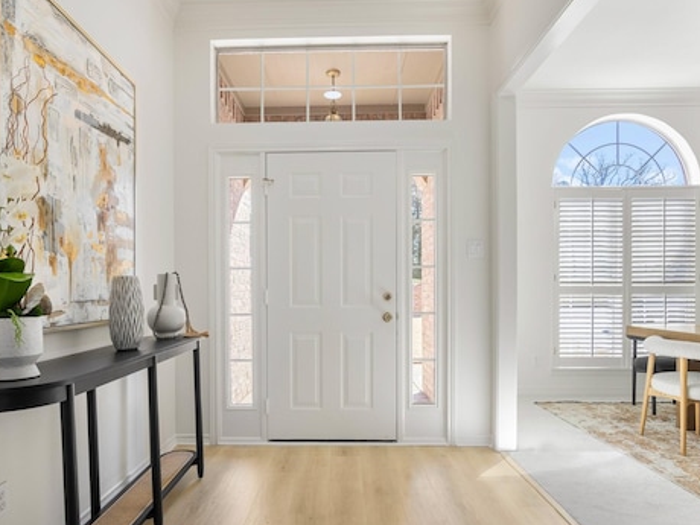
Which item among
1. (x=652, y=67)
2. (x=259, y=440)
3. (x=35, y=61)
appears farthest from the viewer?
(x=652, y=67)

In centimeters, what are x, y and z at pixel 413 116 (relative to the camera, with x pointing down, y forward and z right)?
(-103, 377, 43)

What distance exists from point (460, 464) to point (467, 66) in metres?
2.60

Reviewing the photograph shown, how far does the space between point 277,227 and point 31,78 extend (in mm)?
1924

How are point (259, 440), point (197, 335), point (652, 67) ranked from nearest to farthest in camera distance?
point (197, 335)
point (259, 440)
point (652, 67)

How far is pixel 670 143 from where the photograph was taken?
5.44 m

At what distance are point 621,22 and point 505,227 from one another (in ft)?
5.68

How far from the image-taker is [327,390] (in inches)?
141

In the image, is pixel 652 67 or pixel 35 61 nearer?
pixel 35 61

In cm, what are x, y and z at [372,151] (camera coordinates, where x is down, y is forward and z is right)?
(-75, 361, 14)

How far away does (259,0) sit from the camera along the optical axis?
3491 mm

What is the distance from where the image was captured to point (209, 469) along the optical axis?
3.03 meters

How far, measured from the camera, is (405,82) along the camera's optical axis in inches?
149

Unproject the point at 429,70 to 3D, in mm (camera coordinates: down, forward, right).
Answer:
(-1344, 3779, 549)

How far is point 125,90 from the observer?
2.67m

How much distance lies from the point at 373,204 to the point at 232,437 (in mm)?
1884

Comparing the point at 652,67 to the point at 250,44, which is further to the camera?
the point at 652,67

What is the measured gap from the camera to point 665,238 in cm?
528

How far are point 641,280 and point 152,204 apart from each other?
4556mm

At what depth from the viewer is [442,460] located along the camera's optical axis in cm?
330

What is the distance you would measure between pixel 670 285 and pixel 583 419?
1.78 metres

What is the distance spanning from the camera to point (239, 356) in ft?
11.8

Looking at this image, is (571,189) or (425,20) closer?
(425,20)
